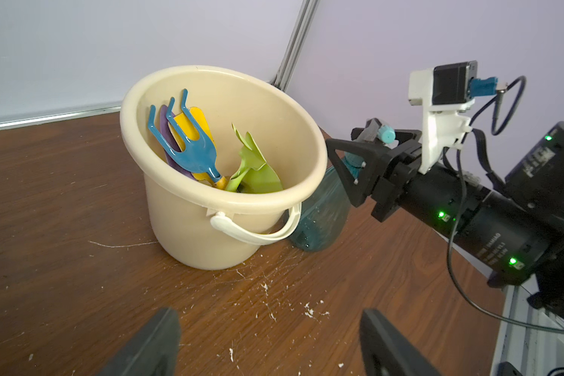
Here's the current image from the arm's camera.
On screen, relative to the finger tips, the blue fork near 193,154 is higher.
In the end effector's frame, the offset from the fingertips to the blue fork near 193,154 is 0.09 meters left, 0.04 meters down and 0.22 meters forward.
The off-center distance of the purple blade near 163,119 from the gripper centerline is 0.11 meters left.
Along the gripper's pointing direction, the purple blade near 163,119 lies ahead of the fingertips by 0.21 meters.
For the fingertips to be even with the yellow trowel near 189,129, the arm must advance 0.24 meters.
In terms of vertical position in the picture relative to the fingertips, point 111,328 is further down.
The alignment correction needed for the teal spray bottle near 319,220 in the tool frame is 0.08 meters right and 0.14 meters down.
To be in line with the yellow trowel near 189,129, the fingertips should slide 0.09 meters left.
